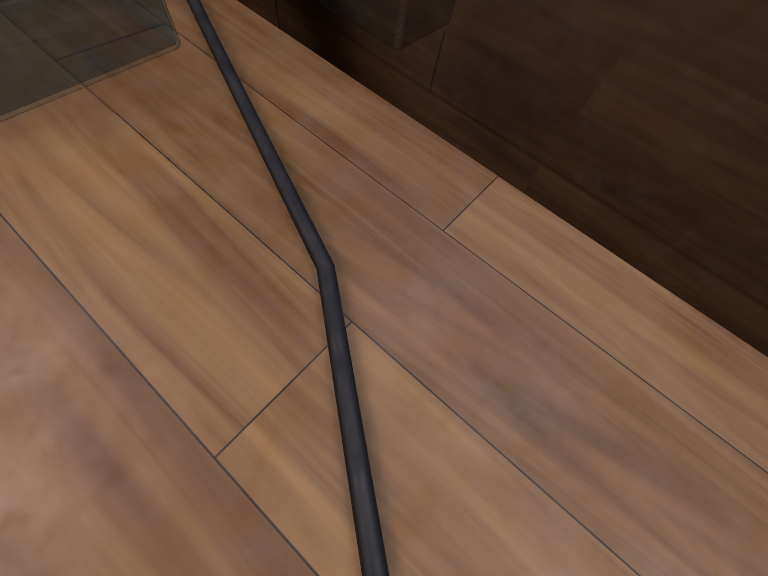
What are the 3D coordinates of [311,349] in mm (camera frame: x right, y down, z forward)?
(-56, 47, 252)

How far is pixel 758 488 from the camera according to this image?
0.812ft

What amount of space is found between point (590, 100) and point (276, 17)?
0.936m

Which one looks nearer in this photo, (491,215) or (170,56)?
(491,215)

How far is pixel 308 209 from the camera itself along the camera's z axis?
1.019 feet

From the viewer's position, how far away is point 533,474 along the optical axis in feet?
0.761

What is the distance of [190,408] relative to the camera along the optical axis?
0.223 metres

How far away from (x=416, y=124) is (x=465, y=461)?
0.352 metres

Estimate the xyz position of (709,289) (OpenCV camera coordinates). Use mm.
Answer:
(686, 3, 687)

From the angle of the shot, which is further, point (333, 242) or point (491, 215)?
point (491, 215)

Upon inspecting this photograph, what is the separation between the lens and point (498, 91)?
0.707 meters

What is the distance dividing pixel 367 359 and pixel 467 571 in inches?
5.74

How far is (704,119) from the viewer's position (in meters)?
0.526

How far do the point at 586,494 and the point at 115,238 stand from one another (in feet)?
1.359

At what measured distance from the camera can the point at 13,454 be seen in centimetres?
20.0

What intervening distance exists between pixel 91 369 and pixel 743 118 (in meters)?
0.858

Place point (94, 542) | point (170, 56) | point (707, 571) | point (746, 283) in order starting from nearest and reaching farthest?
1. point (94, 542)
2. point (707, 571)
3. point (170, 56)
4. point (746, 283)

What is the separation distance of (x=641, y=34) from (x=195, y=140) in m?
0.668

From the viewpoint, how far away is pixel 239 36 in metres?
0.419

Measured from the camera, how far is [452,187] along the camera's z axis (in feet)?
1.140

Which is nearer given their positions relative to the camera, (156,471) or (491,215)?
(156,471)

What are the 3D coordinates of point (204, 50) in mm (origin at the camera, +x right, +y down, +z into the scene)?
(-219, -289, 398)

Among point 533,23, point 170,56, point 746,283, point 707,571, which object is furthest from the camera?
point 746,283
